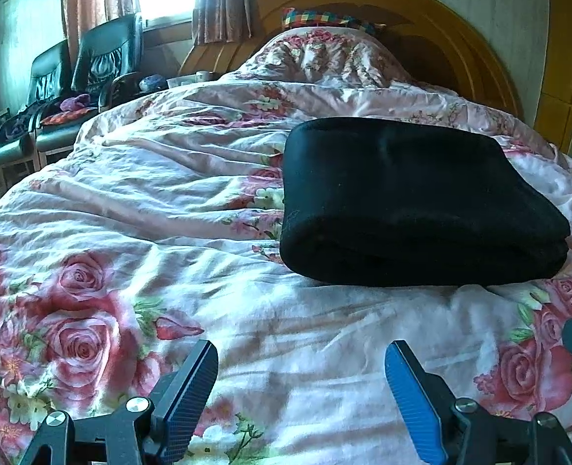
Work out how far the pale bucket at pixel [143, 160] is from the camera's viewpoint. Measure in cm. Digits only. no pale bucket in view
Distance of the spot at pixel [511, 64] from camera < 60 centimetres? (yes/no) no
